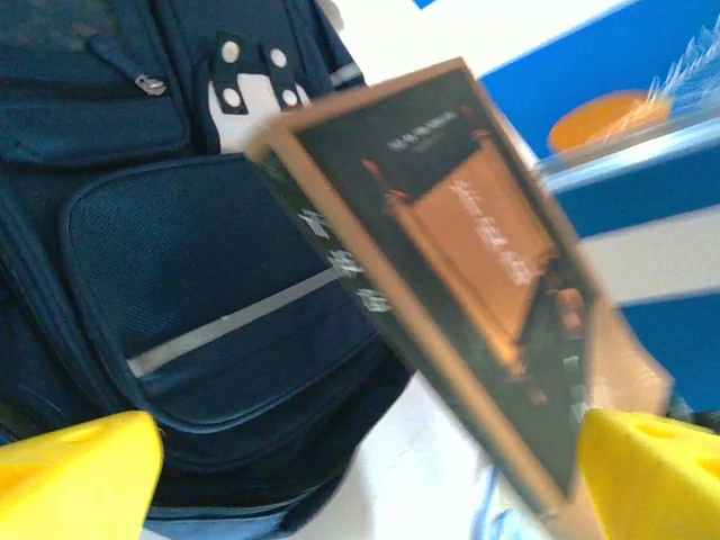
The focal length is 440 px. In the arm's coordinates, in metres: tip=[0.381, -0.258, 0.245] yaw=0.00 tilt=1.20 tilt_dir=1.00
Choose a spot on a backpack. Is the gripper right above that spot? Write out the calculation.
Backpack: pixel (163, 289)
Going straight down, the gripper lands at: (50, 450)
Error right in the picture ≈ 0.033 m
Error up in the picture ≈ 0.082 m
Picture right, in the arm's axes = (cos(yaw), sin(yaw)) = (cos(0.00), sin(0.00)) = (1.000, 0.000)
Picture up, in the arm's axes = (-sin(yaw), cos(yaw)) = (0.000, 1.000)
Move = error right × picture right + error up × picture up = 0.033 × (1.000, 0.000) + 0.082 × (0.000, 1.000) = (0.033, 0.082) m
Target = tip + move = (0.381, -0.258) + (0.033, 0.082) = (0.414, -0.176) m
Distance to move = √(0.033² + 0.082²) = 0.088 m
Lined up (within 0.02 m)? 0.088 ≥ 0.02, so no
